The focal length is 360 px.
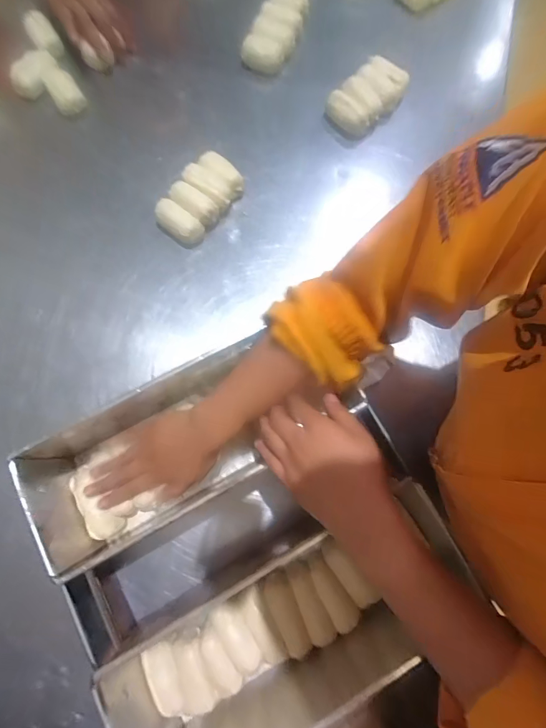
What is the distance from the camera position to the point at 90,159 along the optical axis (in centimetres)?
62.4

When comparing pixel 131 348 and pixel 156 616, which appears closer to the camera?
pixel 156 616

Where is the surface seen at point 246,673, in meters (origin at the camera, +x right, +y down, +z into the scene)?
(-0.030, 0.345, 0.402)

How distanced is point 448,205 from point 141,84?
0.699 meters

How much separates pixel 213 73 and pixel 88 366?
0.574 m

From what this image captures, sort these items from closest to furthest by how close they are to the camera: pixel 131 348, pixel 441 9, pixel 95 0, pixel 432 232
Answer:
pixel 432 232, pixel 131 348, pixel 95 0, pixel 441 9

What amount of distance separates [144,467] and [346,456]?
0.822 feet

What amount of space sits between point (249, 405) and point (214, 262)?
306 millimetres

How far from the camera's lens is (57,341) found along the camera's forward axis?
1.829 feet

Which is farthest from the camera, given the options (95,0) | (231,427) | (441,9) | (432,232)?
(441,9)

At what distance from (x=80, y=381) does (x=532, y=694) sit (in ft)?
1.961

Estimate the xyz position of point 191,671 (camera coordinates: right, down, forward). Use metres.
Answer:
(-0.091, 0.342, 0.400)

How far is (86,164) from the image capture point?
0.619m

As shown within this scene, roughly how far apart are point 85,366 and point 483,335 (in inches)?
21.09

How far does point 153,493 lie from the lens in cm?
44.8

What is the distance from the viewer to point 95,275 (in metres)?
0.564

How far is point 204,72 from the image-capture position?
0.666 meters

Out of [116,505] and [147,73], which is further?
[147,73]

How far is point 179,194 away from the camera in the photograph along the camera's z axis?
1.825ft

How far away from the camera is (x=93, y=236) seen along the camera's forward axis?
0.581 meters

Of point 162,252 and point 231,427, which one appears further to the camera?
point 162,252

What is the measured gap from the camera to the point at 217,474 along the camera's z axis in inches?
19.34

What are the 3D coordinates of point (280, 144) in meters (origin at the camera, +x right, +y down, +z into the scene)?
(0.014, -0.389, 0.638)
